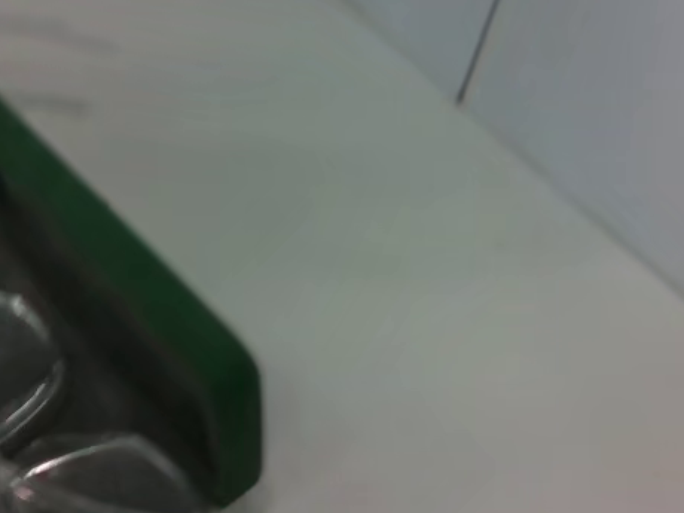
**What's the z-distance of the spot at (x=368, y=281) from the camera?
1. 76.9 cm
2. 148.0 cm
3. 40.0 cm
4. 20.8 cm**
3

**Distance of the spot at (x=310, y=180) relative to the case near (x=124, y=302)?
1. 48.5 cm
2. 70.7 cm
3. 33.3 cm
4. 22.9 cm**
4

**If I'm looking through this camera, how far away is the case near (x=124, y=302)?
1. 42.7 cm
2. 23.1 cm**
2

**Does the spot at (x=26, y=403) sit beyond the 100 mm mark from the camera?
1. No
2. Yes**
2

